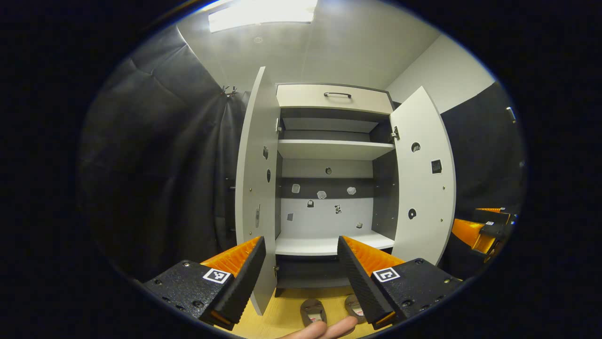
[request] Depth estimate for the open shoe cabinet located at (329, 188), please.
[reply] Around 72.8 centimetres.
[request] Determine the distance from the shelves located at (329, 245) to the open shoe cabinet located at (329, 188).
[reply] Around 31.1 centimetres.
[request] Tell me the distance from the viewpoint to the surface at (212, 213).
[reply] Around 70.1 centimetres.
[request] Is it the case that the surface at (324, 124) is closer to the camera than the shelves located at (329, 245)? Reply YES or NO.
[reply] NO.
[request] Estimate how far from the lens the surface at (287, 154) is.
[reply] Around 67.7 centimetres.
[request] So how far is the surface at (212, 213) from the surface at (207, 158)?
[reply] Around 35.1 centimetres.
